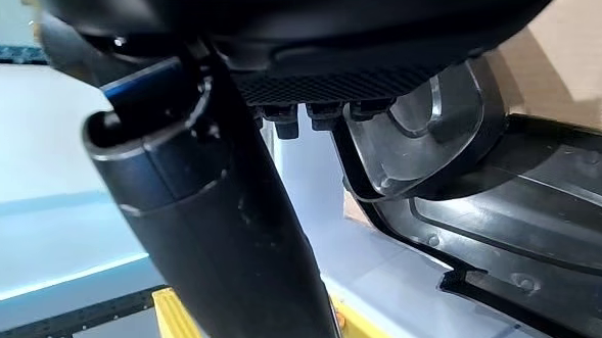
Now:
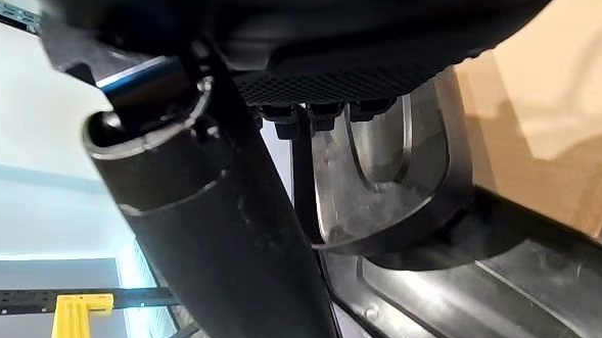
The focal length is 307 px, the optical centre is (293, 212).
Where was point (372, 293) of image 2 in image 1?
[429, 224]
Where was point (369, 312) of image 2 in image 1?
[431, 240]
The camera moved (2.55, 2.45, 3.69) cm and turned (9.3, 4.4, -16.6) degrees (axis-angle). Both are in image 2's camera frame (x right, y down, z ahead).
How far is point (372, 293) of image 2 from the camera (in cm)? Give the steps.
Same point in image 1: (429, 224)
Lens distortion: small
Corrected for the turn = (429, 224) rotated by (-9.3, -4.4, 16.6) degrees = (389, 308)
Disparity in x = 389 - 372 = 17 px
Pixels from centre = 389 - 293 = 96 px
Depth = (focal length · move right - pixels from centre · move ahead) / disparity = (307 · 2.55 - 96 · 3.69) / 17 = (782.85 - 354.24) / 17 = 428.61 / 17 = 25.2 cm
